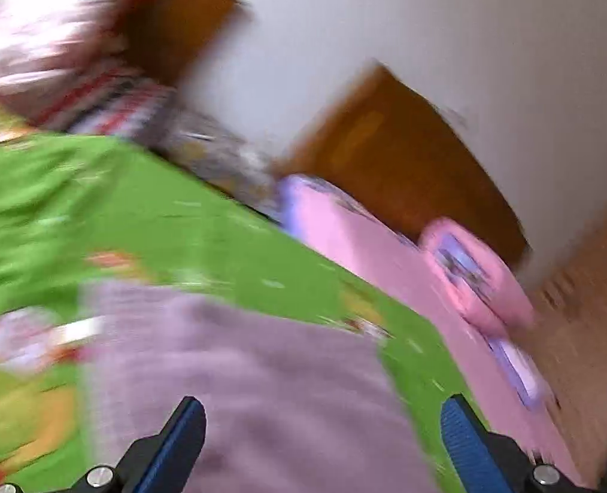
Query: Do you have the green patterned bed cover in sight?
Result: yes
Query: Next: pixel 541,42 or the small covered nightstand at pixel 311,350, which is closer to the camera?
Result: not in the image
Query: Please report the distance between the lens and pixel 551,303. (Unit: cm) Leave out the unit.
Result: 257
